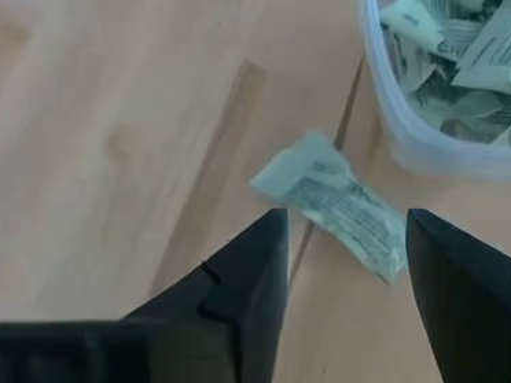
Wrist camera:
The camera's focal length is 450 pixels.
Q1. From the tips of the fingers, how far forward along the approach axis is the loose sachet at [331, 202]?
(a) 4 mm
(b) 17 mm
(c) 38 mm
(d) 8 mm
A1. (c)

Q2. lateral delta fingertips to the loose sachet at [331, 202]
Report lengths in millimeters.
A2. left: 5 mm

